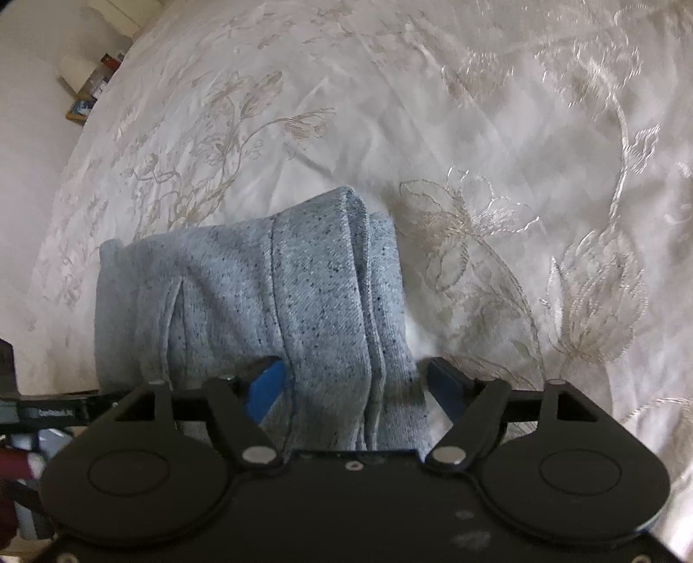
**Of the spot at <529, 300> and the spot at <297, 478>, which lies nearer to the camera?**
The spot at <297, 478>

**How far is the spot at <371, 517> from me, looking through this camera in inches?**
1.6 in

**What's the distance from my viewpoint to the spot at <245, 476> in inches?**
2.0 in

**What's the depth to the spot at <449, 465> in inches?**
2.1 in

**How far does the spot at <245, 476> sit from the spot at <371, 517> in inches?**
1.0 in

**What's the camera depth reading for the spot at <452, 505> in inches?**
1.7 in

